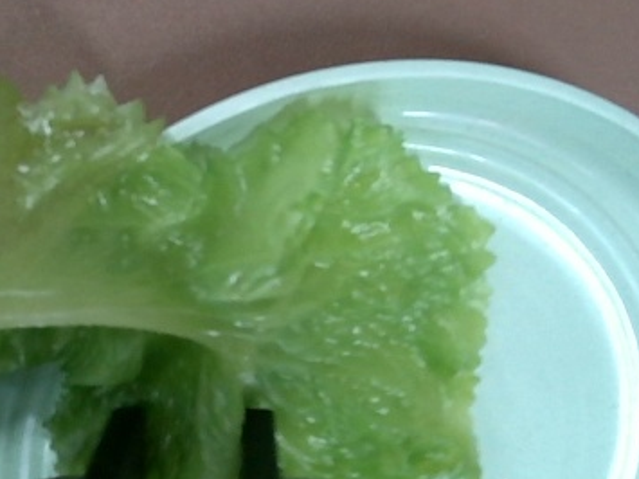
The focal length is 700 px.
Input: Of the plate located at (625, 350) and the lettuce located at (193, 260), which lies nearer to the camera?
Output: The lettuce is closer.
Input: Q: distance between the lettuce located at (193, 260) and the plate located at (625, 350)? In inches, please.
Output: The distance is about 4.2 inches.
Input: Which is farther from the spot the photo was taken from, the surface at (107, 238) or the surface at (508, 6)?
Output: The surface at (508, 6) is more distant.
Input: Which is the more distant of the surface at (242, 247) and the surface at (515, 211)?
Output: I think the surface at (515, 211).
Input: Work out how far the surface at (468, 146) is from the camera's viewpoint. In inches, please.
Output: I'd say 6.2 inches.
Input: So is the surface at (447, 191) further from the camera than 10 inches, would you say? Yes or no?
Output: No.
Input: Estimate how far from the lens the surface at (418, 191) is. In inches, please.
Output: Its depth is about 6.1 inches.
